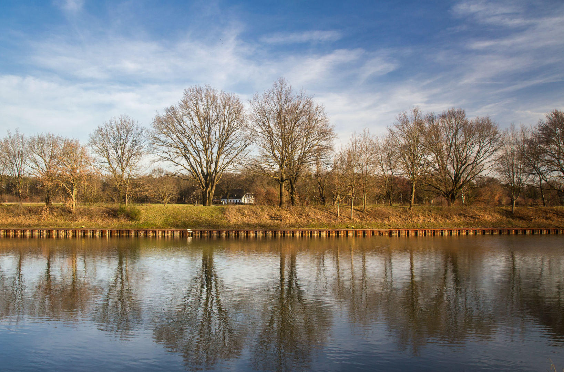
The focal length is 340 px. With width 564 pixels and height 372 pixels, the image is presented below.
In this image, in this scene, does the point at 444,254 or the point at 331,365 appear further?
the point at 444,254

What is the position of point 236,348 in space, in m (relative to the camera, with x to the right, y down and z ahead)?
(-0.95, 3.38, 7.00)

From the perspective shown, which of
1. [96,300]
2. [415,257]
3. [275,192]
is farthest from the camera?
[275,192]

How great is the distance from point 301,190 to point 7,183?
45.5 metres

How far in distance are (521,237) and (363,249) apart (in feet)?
56.9

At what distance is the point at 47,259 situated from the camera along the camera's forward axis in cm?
1705

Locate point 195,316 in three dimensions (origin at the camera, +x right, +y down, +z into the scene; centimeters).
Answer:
(-228, 342, 885)

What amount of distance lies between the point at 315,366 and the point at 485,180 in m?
44.6

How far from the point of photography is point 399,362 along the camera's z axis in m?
6.41

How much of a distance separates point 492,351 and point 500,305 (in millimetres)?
3706

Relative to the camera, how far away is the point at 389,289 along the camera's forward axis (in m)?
11.6

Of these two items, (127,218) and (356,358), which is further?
(127,218)

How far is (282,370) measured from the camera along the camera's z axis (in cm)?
611

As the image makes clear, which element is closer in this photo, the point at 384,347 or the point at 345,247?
the point at 384,347

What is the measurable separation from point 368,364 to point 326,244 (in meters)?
17.0

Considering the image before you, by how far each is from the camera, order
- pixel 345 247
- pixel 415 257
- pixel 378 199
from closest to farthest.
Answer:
pixel 415 257 < pixel 345 247 < pixel 378 199

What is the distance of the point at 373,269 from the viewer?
48.4ft

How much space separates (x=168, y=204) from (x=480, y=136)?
4839cm

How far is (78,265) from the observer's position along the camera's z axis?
1552 cm

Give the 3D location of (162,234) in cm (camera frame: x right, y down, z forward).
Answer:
(-1014, 412, 2864)

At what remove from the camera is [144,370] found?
6.11 meters

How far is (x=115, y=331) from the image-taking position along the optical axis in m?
7.90

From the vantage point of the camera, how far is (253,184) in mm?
65500
